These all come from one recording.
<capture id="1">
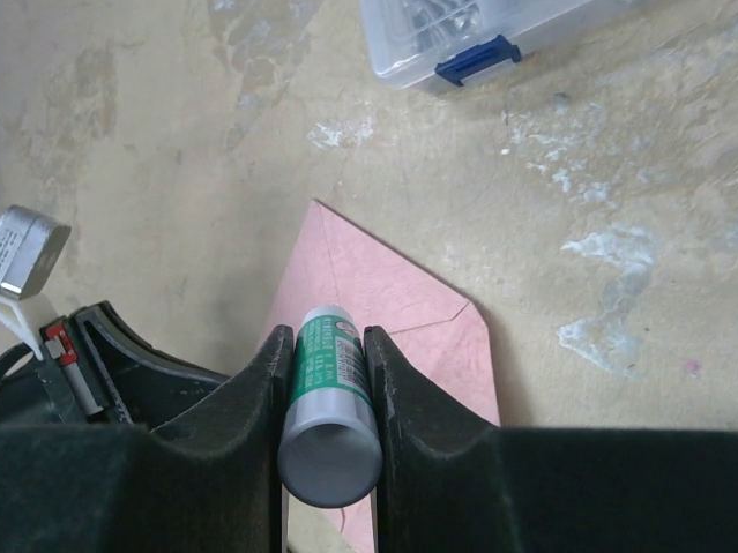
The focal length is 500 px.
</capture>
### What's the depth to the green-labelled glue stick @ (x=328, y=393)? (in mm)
99

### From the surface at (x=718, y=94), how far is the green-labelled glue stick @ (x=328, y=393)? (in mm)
176

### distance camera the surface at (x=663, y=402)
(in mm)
196

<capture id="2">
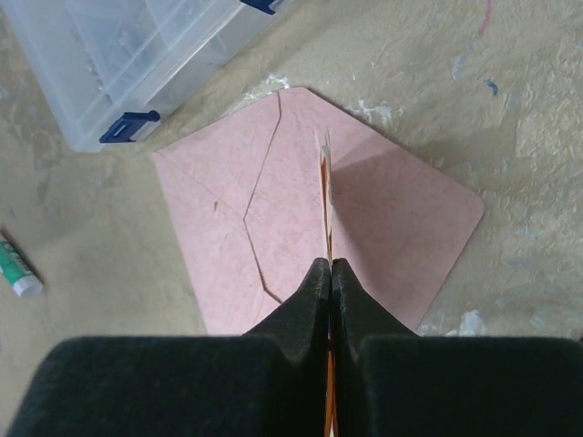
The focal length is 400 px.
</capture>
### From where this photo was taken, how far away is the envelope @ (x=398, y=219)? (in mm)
188

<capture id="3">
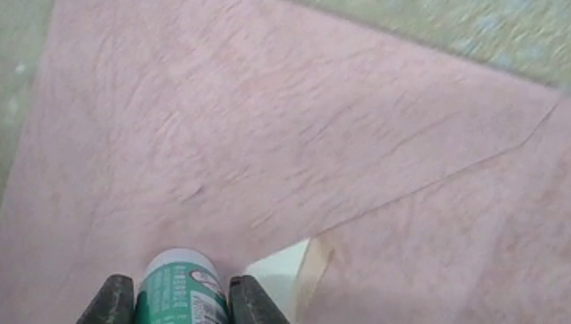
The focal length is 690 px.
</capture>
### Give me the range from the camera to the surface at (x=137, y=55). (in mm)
152

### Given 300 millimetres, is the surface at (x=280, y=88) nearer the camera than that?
Yes.

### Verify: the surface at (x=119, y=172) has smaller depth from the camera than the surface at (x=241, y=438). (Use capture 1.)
No.

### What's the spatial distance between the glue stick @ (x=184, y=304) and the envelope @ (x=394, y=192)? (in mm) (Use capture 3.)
60

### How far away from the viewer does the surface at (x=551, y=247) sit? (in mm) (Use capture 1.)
216

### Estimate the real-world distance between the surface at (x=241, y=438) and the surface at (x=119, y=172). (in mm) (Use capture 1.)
403

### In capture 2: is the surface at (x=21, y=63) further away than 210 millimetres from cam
Yes.

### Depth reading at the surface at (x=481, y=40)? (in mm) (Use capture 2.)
153

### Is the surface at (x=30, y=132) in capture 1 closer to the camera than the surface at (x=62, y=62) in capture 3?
No.

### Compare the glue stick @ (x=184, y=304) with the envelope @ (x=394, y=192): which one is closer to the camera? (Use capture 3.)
glue stick

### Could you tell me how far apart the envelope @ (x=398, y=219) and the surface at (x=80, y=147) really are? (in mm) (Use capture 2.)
185

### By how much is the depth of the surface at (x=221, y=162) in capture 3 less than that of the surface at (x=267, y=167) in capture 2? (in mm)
68

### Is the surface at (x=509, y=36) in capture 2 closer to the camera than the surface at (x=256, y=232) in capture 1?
Yes.

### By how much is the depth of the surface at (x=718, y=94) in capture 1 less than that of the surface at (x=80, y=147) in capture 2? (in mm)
60

